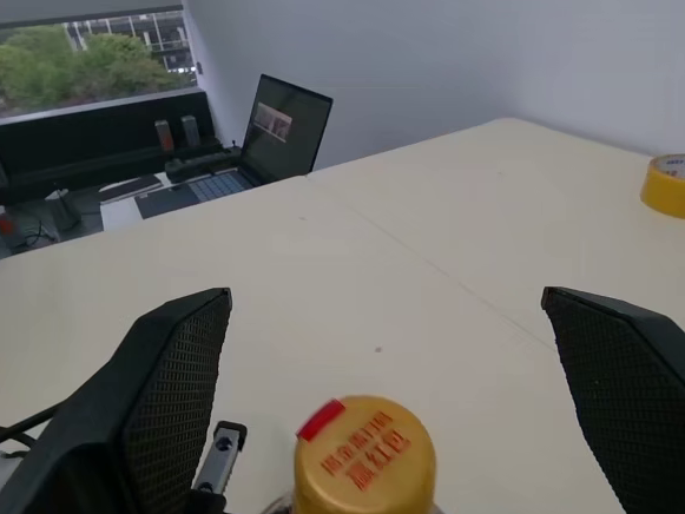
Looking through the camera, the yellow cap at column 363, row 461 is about 9.4 centimetres away.
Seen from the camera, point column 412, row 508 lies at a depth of 8.9 centimetres.
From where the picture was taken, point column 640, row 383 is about 7.1 centimetres away.
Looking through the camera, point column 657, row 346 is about 7.0 centimetres away.
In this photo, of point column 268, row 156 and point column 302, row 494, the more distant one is point column 268, row 156.
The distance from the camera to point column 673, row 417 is 6.4 centimetres.
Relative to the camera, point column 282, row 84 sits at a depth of 94.2 centimetres.
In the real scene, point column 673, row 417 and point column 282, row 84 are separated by 96.7 centimetres, point to point.
